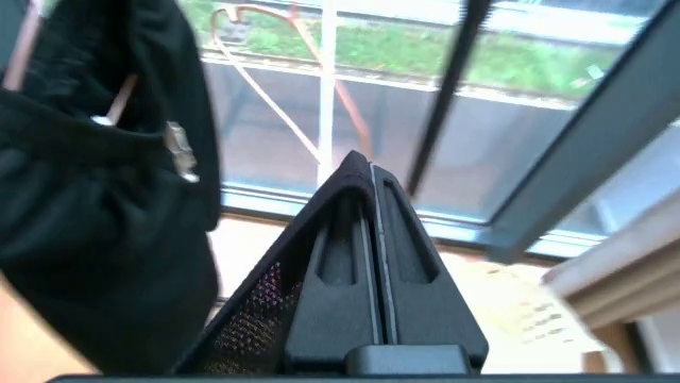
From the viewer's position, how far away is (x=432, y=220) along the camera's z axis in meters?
1.327

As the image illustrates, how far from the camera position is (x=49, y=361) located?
0.977 m

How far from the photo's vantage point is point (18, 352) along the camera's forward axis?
982 mm

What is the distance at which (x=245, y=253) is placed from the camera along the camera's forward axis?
1114 mm
